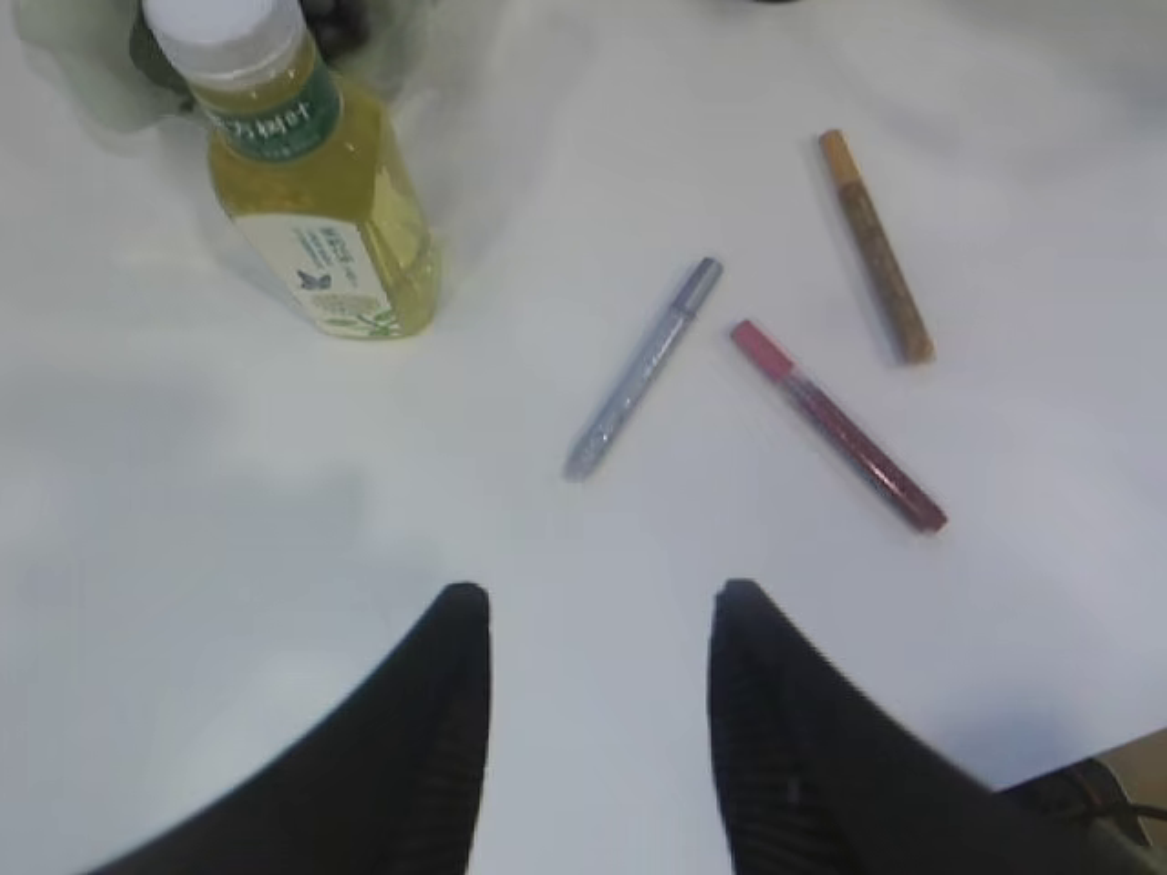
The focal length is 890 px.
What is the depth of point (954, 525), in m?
0.410
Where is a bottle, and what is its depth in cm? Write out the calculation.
Position in the image: (310, 177)
Endpoints: (217, 191), (389, 123)
Size in pixels = √((389 − 217)² + (191 − 123)²) = 185 px
Real size ≈ 6.5 cm
Depth = focal length × real size / size in pixels = 890 × 6.5 / 185 = 31.3 cm
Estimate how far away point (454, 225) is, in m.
0.456
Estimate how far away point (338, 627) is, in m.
0.400
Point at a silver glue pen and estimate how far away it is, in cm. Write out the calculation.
Position in the image: (586, 456)
Endpoints: (569, 480), (717, 261)
Size in pixels = √((717 − 569)² + (480 − 261)²) = 264 px
Real size ≈ 13.0 cm
Depth = focal length × real size / size in pixels = 890 × 13.0 / 264 = 43.8 cm
